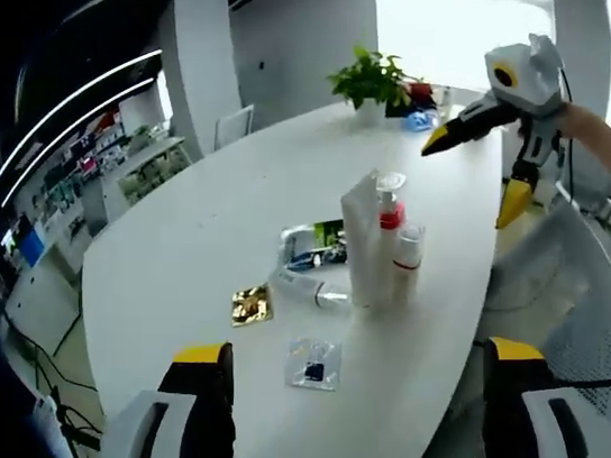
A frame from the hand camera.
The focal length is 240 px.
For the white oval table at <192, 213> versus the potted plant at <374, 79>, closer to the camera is the white oval table.
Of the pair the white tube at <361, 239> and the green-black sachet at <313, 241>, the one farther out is the green-black sachet.
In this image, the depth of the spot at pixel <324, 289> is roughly 12.0 in.
